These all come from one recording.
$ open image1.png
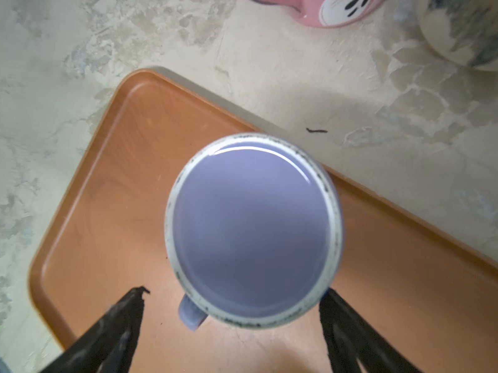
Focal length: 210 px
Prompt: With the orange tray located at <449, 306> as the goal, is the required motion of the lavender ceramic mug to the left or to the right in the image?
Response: Right

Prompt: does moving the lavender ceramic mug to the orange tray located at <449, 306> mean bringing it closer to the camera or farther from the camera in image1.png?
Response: Farther

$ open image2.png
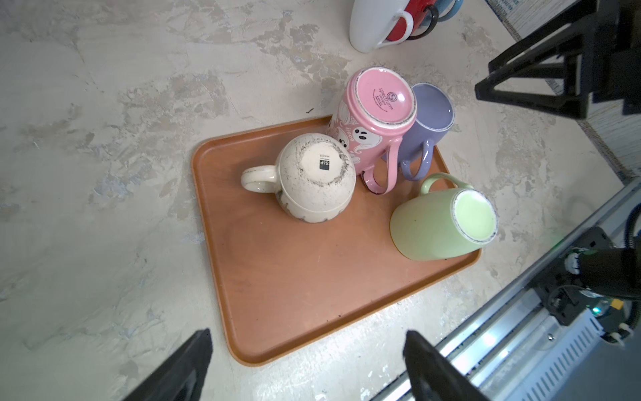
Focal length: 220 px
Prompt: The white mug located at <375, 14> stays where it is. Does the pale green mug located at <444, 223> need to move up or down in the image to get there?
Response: Up

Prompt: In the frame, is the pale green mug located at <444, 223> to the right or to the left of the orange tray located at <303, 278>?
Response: Right

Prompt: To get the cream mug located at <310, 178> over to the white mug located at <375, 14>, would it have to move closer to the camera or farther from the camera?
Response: Farther

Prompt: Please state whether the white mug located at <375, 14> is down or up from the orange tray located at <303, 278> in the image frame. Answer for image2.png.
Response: Up

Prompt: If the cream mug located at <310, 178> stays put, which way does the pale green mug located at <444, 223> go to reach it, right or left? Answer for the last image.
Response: Left

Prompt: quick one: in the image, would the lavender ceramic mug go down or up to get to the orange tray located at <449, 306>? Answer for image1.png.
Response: Down

